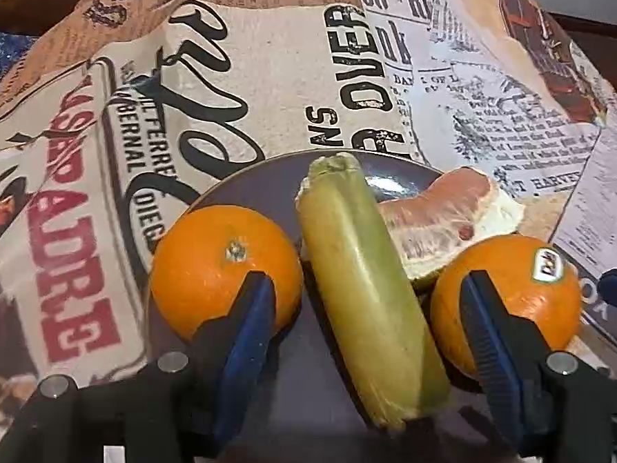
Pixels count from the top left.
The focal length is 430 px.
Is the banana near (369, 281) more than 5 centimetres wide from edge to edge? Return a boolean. false
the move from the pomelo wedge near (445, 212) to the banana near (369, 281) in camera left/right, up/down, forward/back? 3.9 centimetres left, 2.0 centimetres down and 6.1 centimetres back
